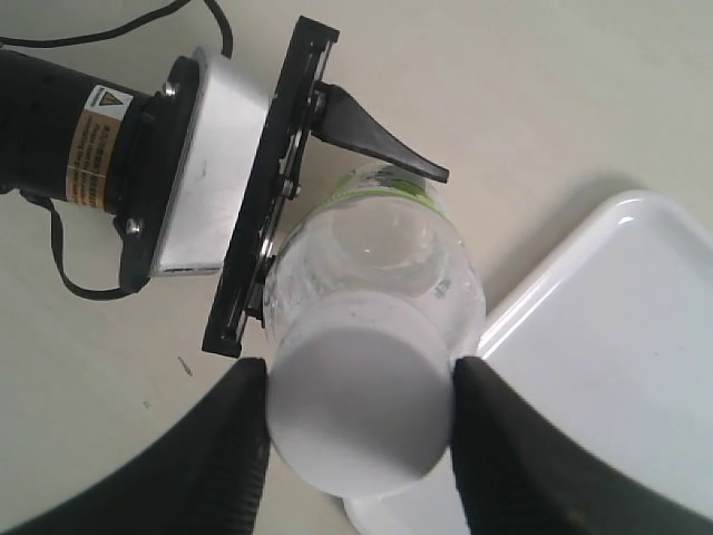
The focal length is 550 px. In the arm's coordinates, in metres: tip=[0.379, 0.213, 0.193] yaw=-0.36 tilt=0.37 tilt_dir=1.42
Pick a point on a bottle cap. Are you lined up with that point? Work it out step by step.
Bottle cap: pixel (359, 414)
Spot straight below the gripper: (361, 401)
Gap right in the image ≈ 0.001 m
Gap up in the image ≈ 0.004 m
Image right, in the arm's axes = (cos(yaw), sin(yaw)) = (cos(-0.36), sin(-0.36)) = (0.936, -0.352)
Image up, in the arm's axes = (-sin(yaw), cos(yaw)) = (0.352, 0.936)
Move = gap right × image right + gap up × image up = 0.001 × (0.936, -0.352) + 0.004 × (0.352, 0.936) = (0.002, 0.003) m
New position = tip + move = (0.379, 0.213) + (0.002, 0.003) = (0.381, 0.216) m
Distance to move = √(0.002² + 0.003²) = 0.004 m
Lined up (within 0.02 m)? 0.004 < 0.02, so yes
